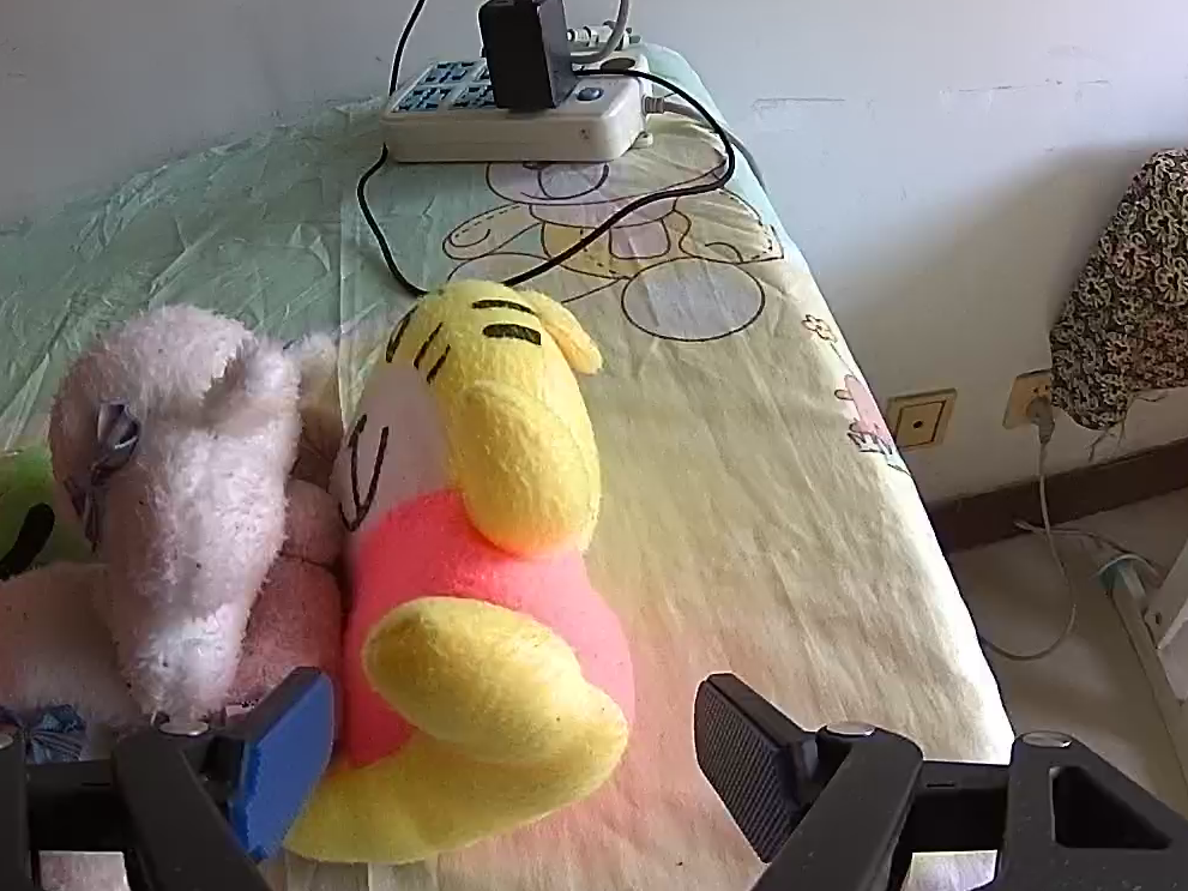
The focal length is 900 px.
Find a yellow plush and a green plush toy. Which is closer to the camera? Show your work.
Yellow plush: pixel (489, 669), depth: about 18.1 cm
Green plush toy: pixel (4, 523), depth: about 28.7 cm
Compare the depths: 18.1 < 28.7
Closer to the camera: yellow plush
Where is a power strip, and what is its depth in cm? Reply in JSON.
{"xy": [442, 116], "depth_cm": 51.8}
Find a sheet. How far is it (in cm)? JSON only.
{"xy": [763, 545], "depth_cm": 30.5}
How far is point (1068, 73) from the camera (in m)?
0.64
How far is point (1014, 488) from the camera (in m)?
1.05
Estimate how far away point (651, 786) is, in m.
0.25
